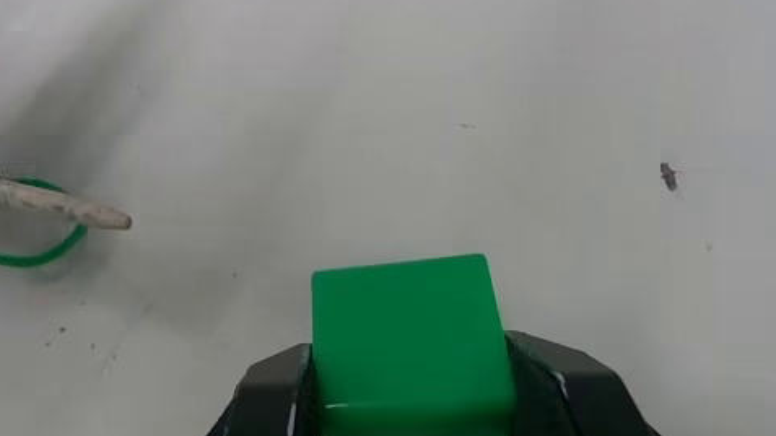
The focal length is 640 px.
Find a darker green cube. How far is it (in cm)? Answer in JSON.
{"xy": [412, 368], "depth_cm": 8.9}
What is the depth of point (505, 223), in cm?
13.6
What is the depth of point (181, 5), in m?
0.204
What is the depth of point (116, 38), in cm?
20.3
